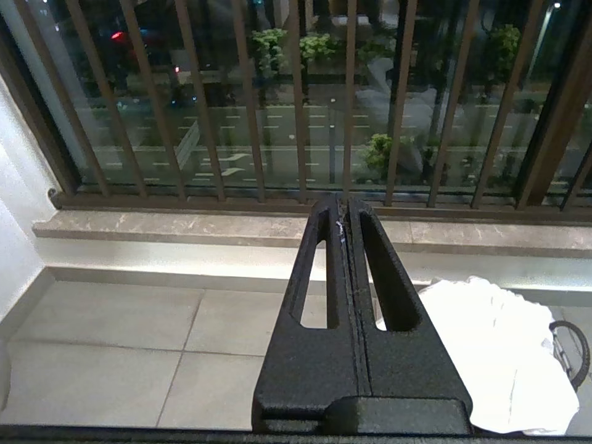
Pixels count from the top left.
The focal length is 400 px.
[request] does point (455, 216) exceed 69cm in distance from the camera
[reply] Yes
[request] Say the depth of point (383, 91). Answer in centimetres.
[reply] 100cm
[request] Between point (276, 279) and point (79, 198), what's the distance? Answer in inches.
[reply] 27in
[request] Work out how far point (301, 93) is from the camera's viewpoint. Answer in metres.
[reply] 1.02m
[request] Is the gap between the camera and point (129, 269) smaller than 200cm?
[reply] Yes
